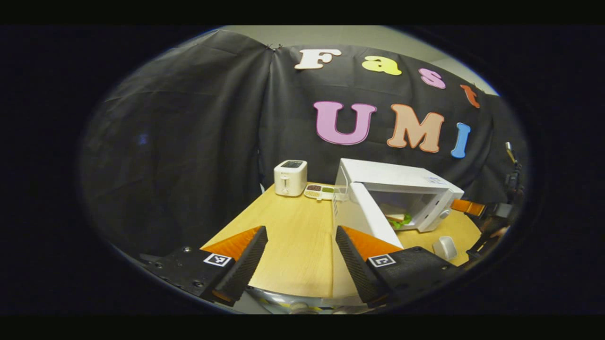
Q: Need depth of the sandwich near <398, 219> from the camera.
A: 39.8 cm
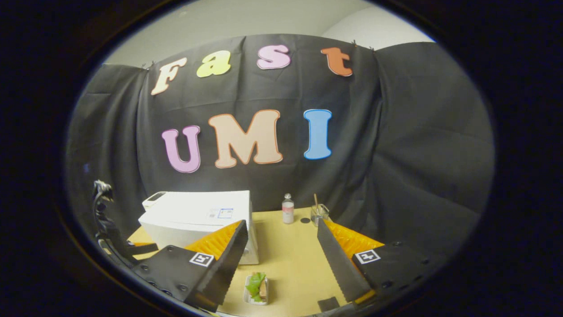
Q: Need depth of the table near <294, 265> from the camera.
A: 40.2 cm
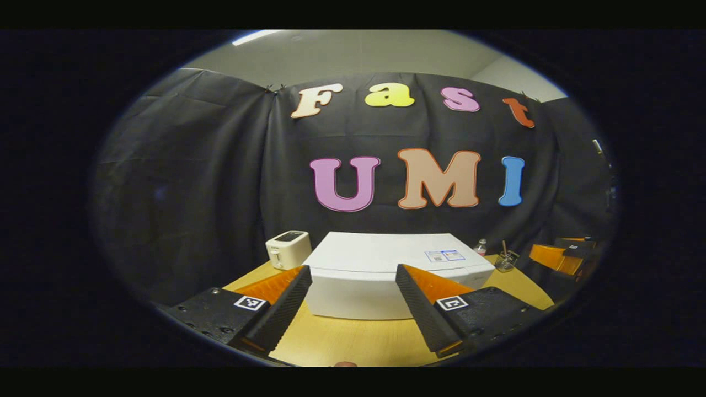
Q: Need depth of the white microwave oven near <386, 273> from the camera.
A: 30.7 cm
